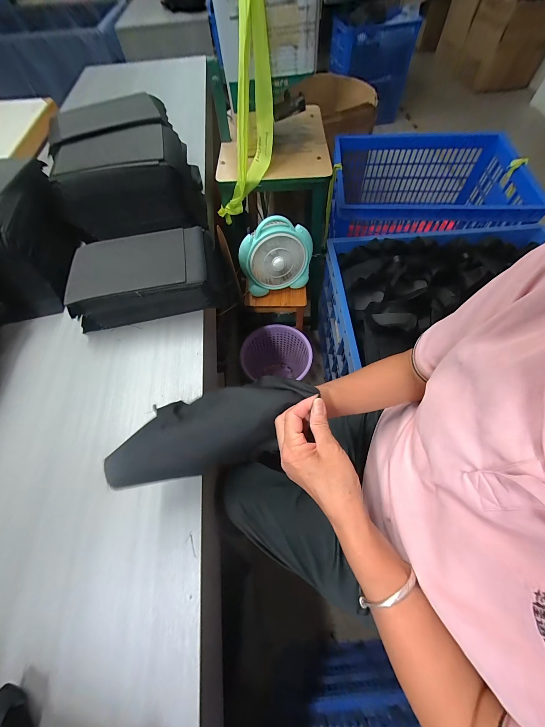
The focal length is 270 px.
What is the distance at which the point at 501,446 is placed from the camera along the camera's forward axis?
0.663 ft

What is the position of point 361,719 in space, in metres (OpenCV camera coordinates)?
(0.181, 0.726, 0.542)

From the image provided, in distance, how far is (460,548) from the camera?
0.235 metres

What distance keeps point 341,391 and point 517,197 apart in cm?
141.9

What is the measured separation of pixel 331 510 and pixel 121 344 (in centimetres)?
47.8

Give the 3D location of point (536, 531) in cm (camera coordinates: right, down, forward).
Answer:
(17.6, 11.2, 17.7)

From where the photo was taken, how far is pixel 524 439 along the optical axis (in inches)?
7.45

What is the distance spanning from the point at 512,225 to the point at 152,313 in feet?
4.390

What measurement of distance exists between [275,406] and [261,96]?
2.669 feet

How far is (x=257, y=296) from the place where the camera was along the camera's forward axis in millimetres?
952

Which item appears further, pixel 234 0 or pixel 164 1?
pixel 164 1

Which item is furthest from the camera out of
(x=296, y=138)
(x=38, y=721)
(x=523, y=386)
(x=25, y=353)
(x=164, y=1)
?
(x=164, y=1)

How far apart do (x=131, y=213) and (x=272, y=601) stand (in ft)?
3.658

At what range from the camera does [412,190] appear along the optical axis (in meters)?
1.509

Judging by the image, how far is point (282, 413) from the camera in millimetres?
322

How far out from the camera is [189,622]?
0.330 meters

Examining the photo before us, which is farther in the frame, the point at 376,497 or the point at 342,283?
the point at 342,283

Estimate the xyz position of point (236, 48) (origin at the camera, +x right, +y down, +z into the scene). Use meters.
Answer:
(-0.084, -0.732, 0.618)

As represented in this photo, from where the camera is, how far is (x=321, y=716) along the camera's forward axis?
1.838 feet

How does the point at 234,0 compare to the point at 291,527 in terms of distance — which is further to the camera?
the point at 234,0

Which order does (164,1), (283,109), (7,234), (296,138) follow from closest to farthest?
(7,234)
(283,109)
(296,138)
(164,1)

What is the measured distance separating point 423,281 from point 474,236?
0.342 metres

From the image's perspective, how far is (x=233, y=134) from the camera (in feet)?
2.877
